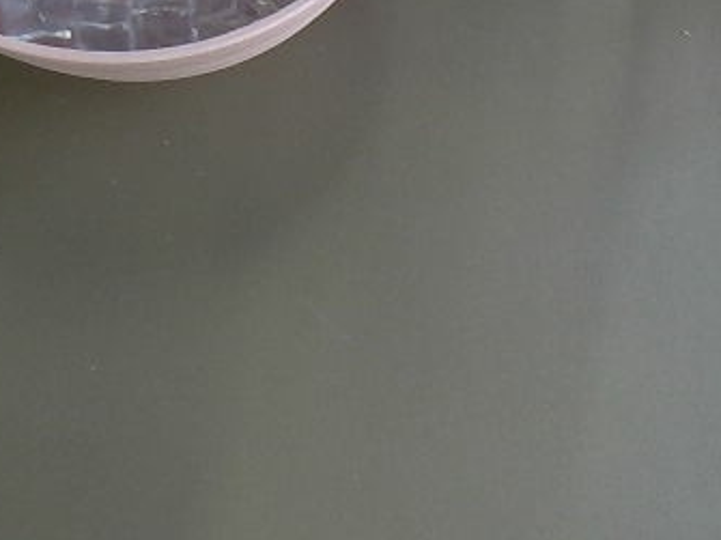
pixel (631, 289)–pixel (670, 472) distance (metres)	0.07
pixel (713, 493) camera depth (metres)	0.37
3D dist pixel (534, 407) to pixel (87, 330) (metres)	0.17
